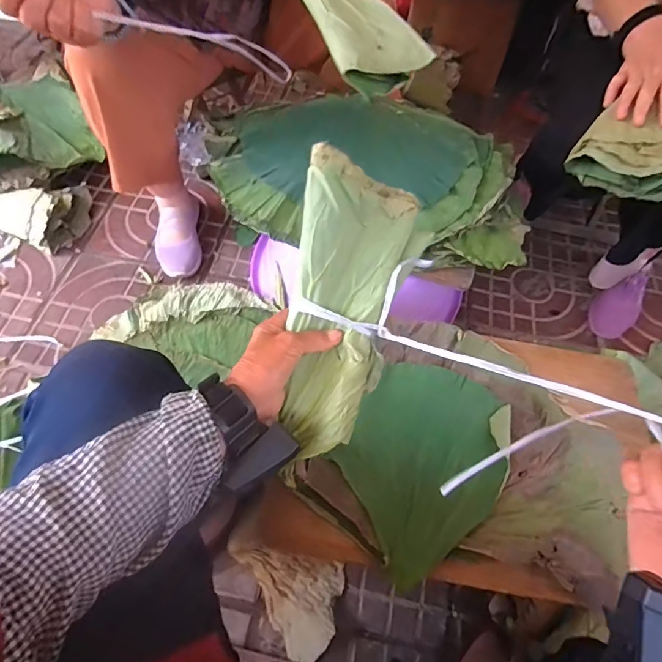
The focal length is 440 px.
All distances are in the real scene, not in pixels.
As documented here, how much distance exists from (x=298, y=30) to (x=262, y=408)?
0.85m

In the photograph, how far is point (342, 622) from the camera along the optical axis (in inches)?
27.84

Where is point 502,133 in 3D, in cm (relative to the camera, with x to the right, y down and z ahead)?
(59.0, -68.0, 153.4)

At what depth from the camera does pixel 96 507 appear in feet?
1.01

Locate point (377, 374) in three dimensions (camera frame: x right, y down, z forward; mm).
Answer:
(48, 45, 460)

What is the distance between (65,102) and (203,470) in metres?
1.21

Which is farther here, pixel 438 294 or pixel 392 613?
pixel 438 294

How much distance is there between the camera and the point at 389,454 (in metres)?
0.57

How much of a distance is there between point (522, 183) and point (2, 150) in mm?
1164

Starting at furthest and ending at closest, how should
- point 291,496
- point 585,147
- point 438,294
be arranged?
point 438,294, point 585,147, point 291,496

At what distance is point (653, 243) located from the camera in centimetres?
82.7

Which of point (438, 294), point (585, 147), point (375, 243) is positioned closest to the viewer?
point (375, 243)

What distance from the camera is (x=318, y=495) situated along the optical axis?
526 millimetres

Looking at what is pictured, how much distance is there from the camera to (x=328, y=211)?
0.45 metres

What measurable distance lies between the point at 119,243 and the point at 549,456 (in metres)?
1.01

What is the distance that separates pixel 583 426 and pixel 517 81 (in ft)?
4.29

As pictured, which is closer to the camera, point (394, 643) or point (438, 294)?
point (394, 643)

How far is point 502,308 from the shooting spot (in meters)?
1.05

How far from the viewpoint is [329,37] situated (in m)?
0.52

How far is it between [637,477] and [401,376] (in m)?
0.33

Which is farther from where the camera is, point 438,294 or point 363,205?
point 438,294

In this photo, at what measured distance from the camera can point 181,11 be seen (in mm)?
830

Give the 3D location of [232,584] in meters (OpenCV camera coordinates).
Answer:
(-0.163, 0.419, 0.735)
